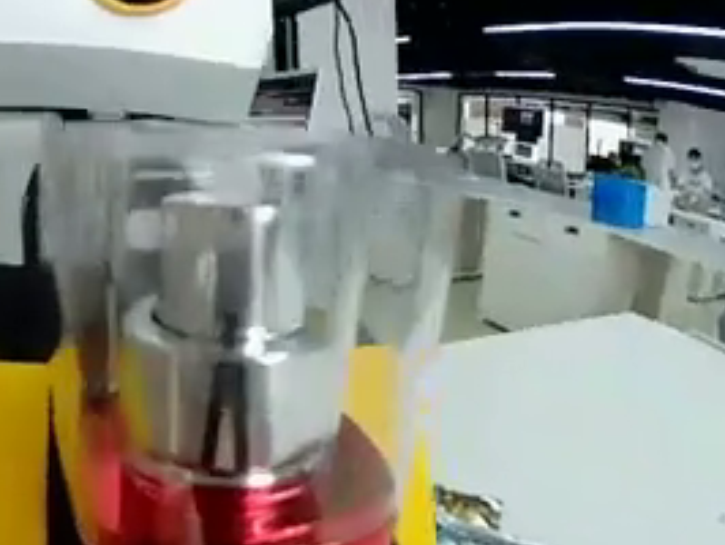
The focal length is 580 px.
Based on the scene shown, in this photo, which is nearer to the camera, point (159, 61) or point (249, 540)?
point (249, 540)

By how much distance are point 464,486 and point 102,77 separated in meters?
0.467

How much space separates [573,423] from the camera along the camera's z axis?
63.5cm

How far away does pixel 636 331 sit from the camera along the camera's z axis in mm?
1032

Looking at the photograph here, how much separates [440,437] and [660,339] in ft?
2.171

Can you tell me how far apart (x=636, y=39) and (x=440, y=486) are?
231.56 inches

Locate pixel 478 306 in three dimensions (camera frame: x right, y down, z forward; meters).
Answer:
(0.704, 0.180, 3.445)

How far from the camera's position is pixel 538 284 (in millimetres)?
2983

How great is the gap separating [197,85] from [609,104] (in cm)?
689.8

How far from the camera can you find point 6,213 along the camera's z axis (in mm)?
94

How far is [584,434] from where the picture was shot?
0.607 meters

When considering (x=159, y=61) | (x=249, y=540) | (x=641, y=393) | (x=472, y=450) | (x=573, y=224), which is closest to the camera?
(x=249, y=540)

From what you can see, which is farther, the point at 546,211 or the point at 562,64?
the point at 562,64

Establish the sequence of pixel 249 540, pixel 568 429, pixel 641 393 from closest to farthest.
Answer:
pixel 249 540, pixel 568 429, pixel 641 393

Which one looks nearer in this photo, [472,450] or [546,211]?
[472,450]

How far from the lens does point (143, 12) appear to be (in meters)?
0.113

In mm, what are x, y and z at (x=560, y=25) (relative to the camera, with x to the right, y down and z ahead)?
(2052, -2491, 5095)

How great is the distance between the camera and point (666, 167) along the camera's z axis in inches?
204.77

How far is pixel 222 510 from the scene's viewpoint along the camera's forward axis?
0.190ft

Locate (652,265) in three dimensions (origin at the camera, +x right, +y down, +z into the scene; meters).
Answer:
(1.533, -0.123, 2.752)

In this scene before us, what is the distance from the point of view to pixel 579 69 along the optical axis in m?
5.904

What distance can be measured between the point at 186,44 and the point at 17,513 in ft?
0.348

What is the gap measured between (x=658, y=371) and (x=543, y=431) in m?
0.362
